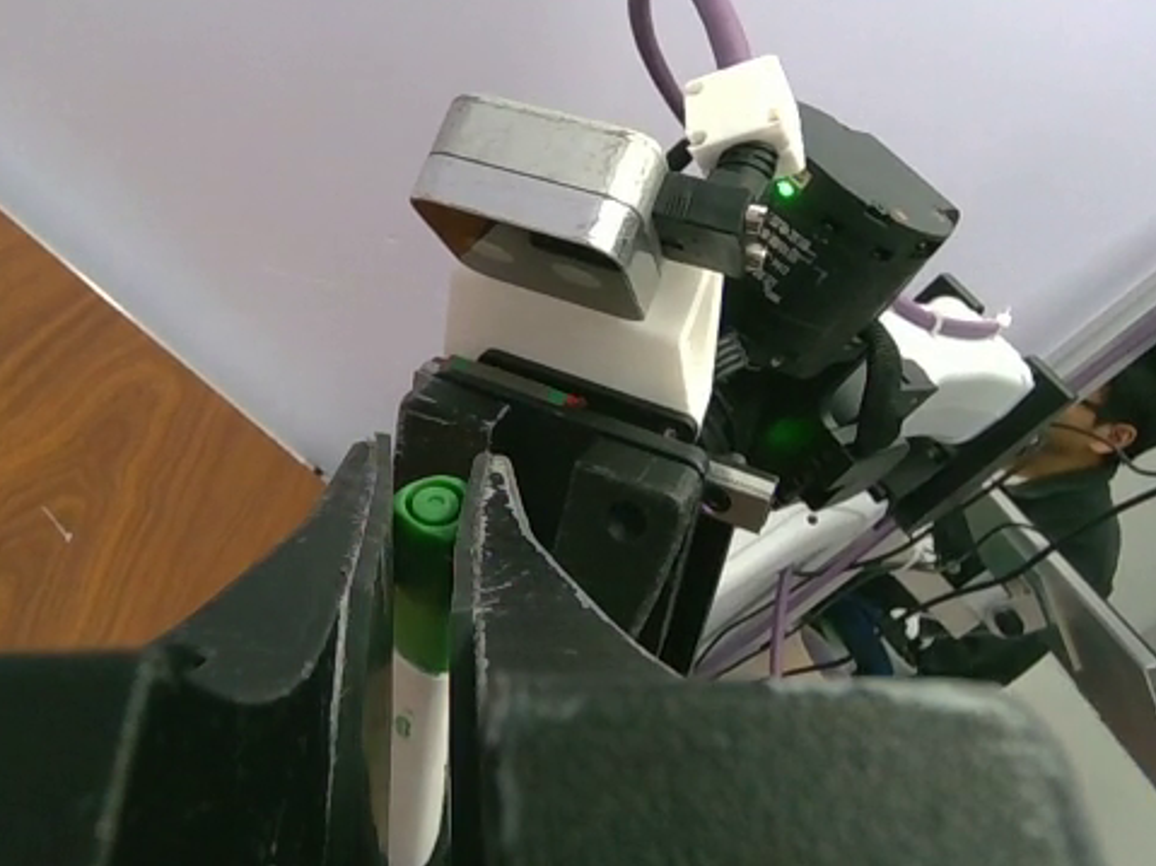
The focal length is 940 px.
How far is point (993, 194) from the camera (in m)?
0.708
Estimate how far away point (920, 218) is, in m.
0.232
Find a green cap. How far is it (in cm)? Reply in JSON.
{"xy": [430, 502], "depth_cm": 13.1}
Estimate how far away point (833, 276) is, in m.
0.232
